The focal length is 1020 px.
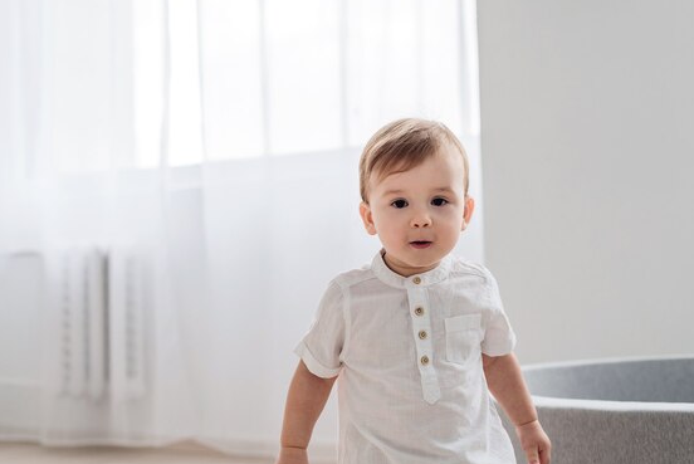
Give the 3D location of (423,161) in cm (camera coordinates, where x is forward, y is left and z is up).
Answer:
(102, -8, 7)

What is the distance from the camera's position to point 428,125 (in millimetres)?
1051

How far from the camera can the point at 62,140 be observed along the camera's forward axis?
3.36 metres

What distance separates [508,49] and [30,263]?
204 centimetres

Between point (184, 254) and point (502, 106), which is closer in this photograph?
point (502, 106)

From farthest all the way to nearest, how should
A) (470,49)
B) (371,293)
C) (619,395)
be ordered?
(470,49) → (619,395) → (371,293)

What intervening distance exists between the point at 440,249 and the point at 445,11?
150cm

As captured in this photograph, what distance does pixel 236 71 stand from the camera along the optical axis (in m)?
2.85

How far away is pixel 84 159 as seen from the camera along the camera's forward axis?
3.30 meters

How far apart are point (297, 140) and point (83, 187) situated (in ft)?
3.03

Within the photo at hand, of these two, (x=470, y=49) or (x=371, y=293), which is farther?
(x=470, y=49)

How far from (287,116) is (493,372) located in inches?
68.6

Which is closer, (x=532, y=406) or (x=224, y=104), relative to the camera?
(x=532, y=406)

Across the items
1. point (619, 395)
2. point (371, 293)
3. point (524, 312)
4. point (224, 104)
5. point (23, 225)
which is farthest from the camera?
point (23, 225)

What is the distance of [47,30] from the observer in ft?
11.1

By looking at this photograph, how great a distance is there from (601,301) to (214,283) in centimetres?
131

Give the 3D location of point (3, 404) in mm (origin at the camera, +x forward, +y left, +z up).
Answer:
(3490, 1180, -591)

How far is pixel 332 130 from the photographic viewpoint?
2659 mm

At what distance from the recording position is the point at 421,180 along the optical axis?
3.35 ft

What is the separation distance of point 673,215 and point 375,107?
2.97 ft

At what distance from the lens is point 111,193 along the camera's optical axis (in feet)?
10.6

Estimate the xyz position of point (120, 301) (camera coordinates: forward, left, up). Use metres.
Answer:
(3.15, 0.70, -0.21)

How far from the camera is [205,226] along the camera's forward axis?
2959 mm
